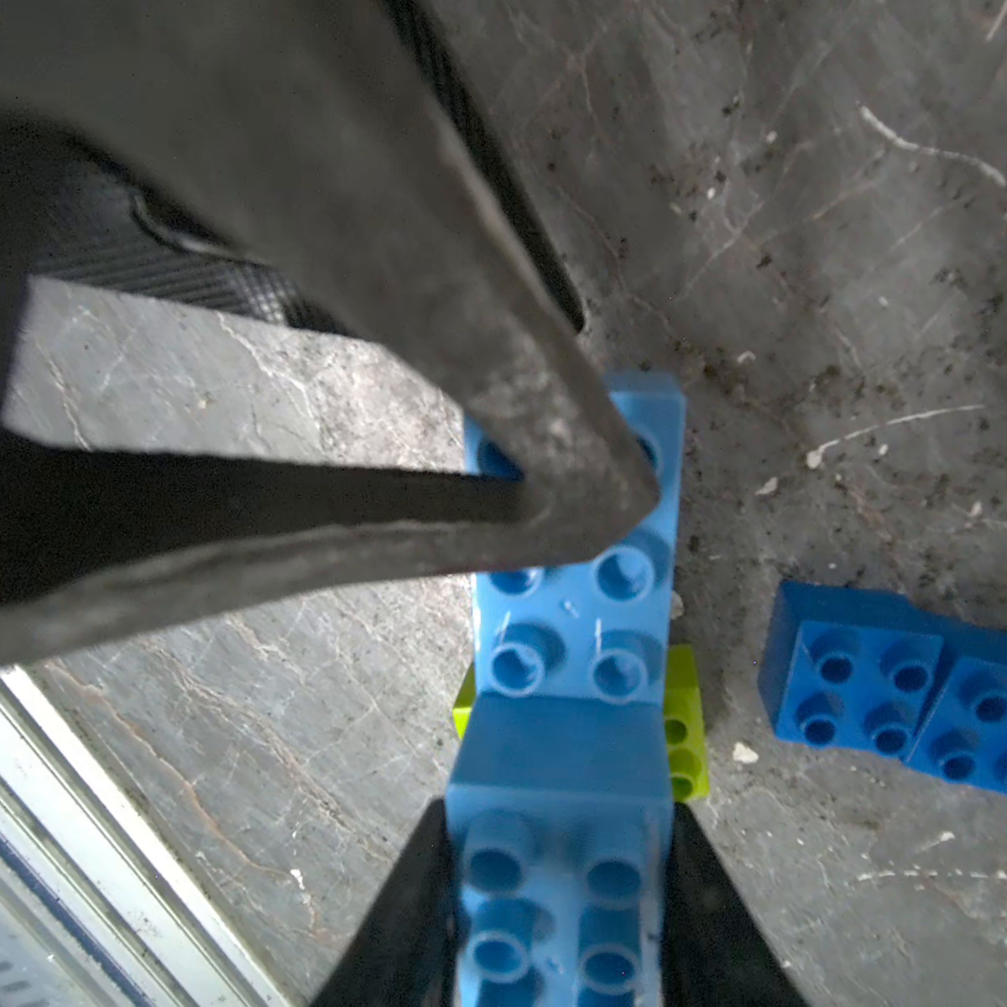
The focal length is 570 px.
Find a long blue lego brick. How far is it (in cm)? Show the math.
Location: (560, 802)
Endpoints: (456, 850), (667, 850)
Span in pixels = 667 - 456 = 211 px
Physical span ~ 2.9 cm
Distance from the camera = focal length * physical span / span in pixels = 570 * 2.9 / 211 = 7.8 cm
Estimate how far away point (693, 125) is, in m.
0.11
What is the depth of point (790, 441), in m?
0.13
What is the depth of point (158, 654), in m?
0.17
